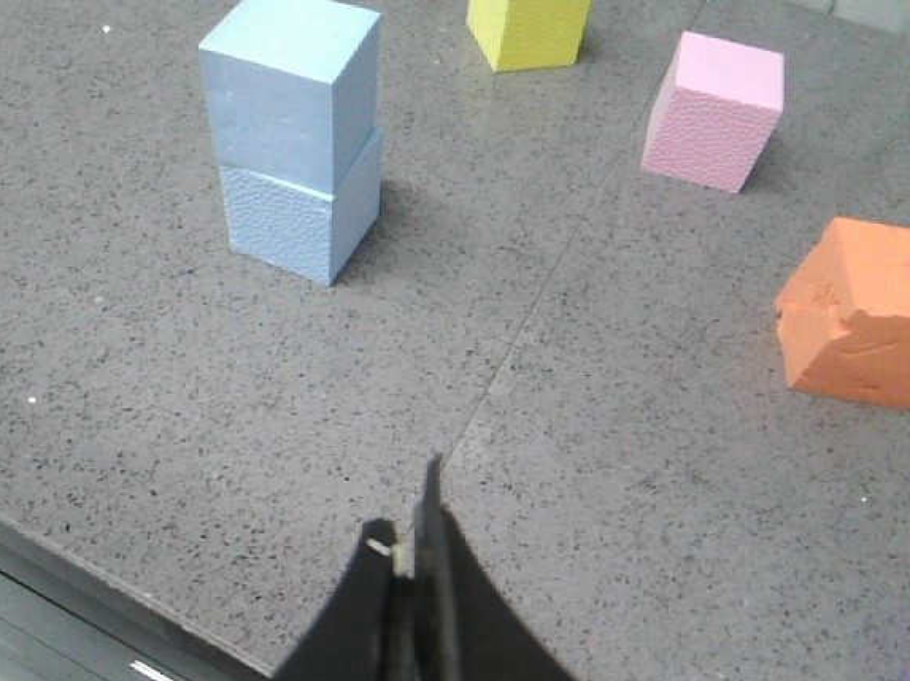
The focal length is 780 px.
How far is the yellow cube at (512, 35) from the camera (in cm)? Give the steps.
Real size ~ 7.4 cm
Edge pixels: (474, 35), (582, 35)
Apparent size = 582 - 474 = 108 px
Distance = focal length * real size / apparent size = 780 * 7.4 / 108 = 53.4 cm
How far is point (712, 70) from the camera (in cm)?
44.9
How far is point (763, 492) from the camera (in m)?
0.352
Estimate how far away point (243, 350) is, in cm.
37.8
